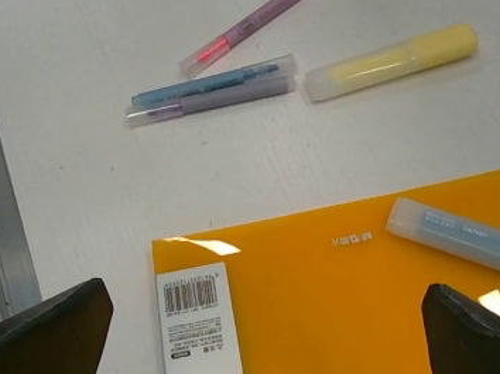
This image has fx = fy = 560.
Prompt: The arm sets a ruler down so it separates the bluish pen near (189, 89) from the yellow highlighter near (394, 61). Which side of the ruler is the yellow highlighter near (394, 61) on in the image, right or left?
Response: Right.

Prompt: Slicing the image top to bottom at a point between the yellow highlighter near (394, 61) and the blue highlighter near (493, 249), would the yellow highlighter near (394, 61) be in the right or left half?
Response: Left.

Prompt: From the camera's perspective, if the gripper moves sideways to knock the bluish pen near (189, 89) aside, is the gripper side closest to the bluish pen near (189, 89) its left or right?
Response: Left.

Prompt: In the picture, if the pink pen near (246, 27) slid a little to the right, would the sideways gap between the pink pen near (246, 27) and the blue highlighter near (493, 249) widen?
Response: No.

